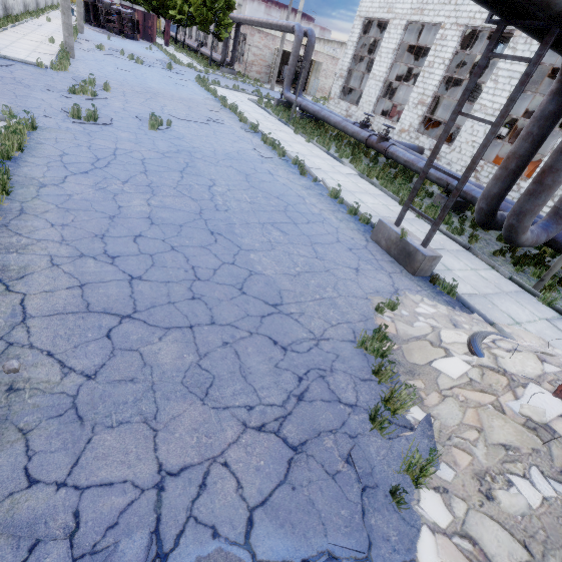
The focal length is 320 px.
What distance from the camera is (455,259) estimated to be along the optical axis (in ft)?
30.1

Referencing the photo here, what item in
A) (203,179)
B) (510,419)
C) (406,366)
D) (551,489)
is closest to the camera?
(551,489)

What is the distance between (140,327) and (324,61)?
48539 millimetres

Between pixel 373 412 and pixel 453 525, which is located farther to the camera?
pixel 373 412

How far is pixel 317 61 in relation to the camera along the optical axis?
40966 mm

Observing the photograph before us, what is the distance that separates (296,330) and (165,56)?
40.2 m

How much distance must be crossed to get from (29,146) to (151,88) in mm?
12444

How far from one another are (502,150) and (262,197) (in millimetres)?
16585

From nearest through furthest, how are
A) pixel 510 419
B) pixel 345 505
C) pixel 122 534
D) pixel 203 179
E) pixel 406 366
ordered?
pixel 122 534, pixel 345 505, pixel 510 419, pixel 406 366, pixel 203 179

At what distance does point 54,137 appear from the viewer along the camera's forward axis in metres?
8.41

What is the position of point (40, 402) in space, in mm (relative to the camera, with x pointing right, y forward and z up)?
(-2332, 3064, -1177)

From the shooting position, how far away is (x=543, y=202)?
7.97 meters

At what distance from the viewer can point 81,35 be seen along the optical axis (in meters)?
28.9

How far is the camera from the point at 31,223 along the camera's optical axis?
207 inches

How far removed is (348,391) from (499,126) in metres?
5.70

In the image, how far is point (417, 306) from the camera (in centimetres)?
639

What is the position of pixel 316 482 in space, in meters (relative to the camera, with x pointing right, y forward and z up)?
(0.34, 3.13, -1.99)

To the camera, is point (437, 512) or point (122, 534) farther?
point (437, 512)

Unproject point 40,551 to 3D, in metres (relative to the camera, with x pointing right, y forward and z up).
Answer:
(-1.69, 2.21, -1.91)

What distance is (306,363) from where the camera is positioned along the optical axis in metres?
4.43

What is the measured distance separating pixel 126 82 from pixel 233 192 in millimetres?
13502

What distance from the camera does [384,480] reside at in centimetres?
336

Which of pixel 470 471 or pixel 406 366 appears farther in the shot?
pixel 406 366
